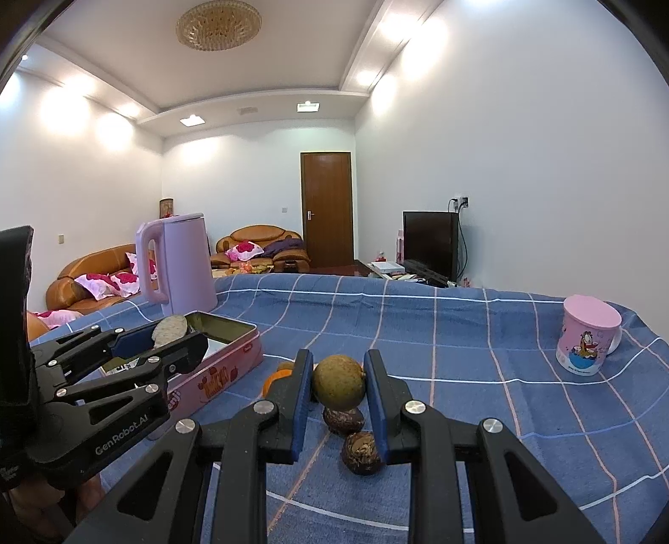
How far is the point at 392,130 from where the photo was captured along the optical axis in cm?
262.8

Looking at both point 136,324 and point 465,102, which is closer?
point 136,324

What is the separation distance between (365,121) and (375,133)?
0.56 m

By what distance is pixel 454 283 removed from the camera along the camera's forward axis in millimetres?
1477

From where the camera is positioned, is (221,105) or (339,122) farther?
(339,122)

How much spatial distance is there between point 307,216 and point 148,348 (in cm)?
440.2

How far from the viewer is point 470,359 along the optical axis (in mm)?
299

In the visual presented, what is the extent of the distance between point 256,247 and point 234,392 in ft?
11.50

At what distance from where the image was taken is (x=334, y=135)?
4.23m

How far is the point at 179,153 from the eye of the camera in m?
3.79

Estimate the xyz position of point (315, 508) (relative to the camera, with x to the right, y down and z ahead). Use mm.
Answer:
(-14, 160, 122)

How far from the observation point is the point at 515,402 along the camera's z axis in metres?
0.20

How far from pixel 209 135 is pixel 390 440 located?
16.701ft

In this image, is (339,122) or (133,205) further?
(339,122)

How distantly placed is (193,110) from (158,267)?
13.146 ft

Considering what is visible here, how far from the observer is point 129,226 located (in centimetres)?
293.9

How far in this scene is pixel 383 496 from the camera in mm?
130

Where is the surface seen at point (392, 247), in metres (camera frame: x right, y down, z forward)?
(0.675, -0.284, 2.970)

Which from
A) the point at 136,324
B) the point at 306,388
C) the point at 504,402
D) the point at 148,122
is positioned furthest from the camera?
the point at 148,122

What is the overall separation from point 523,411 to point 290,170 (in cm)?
456.2

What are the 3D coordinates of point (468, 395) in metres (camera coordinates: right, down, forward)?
(0.143, 0.130, 0.229)

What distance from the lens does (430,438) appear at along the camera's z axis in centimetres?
5.7

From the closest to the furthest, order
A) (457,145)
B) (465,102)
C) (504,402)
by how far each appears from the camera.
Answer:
(504,402)
(465,102)
(457,145)
